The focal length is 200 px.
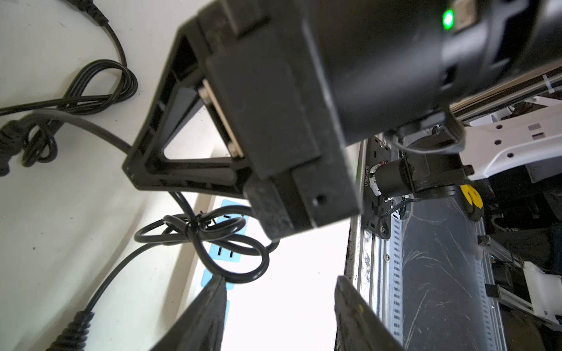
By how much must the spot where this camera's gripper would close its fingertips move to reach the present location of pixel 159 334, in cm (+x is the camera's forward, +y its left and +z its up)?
(8.6, 11.2, -8.8)

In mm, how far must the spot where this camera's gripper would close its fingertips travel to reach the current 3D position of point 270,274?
169

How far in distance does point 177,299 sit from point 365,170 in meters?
0.362

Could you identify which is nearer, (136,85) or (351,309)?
(351,309)

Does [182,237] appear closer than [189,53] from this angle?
No

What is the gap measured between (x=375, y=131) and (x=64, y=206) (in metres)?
0.247

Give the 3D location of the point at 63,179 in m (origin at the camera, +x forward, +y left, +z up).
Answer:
(0.174, 0.193, -0.004)

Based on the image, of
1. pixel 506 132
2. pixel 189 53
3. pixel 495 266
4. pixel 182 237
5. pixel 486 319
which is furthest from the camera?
pixel 495 266

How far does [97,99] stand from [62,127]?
0.038 metres

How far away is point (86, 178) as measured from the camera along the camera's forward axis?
0.182 meters

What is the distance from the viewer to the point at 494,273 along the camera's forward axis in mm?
585

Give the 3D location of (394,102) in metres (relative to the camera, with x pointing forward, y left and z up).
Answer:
(0.062, -0.036, 0.021)

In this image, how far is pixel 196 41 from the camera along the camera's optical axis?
0.062 m

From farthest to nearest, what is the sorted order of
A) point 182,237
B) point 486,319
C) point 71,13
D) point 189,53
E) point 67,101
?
point 486,319, point 71,13, point 67,101, point 182,237, point 189,53

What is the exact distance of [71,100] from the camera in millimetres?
177

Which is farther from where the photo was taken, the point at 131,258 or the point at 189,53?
the point at 131,258

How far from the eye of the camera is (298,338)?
24.7cm

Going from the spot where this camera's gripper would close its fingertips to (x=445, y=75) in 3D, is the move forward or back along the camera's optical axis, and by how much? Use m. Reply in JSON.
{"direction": "back", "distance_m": 0.035}

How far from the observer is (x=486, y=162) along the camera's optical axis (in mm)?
250

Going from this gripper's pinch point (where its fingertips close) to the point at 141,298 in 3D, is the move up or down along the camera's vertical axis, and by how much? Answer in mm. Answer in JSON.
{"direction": "down", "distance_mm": 57}

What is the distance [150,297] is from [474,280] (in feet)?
2.380

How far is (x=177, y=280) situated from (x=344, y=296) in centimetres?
18.4

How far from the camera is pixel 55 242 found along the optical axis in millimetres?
163

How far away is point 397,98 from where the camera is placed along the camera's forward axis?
0.201ft

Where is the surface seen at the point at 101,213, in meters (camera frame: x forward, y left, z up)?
(0.181, 0.165, -0.034)

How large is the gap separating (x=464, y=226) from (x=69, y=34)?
34.47 inches

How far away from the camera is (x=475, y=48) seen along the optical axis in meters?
0.056
